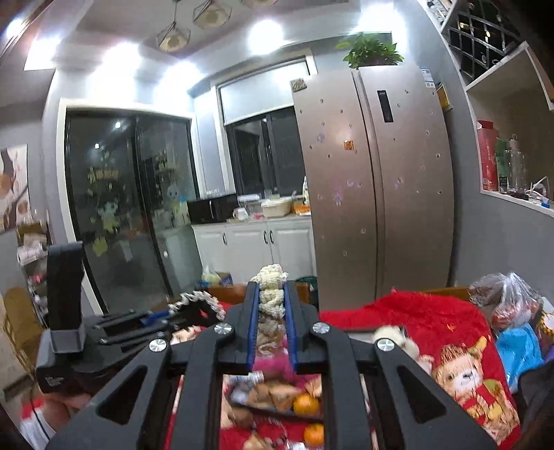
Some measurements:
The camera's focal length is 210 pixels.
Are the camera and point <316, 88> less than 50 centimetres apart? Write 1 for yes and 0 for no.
0

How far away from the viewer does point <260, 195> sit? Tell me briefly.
The range from the camera to point <260, 195> is 228 centimetres.

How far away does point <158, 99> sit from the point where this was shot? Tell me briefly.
Measured from the camera, point <158, 99> is 170 centimetres away.

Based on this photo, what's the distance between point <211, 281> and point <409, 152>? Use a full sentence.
Measured point to point, point <211, 281> and point <409, 152> are 203 centimetres apart.

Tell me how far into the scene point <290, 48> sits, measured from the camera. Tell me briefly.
Point <290, 48> lies at roughly 157 centimetres from the camera.

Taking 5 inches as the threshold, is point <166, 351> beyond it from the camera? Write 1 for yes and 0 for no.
0

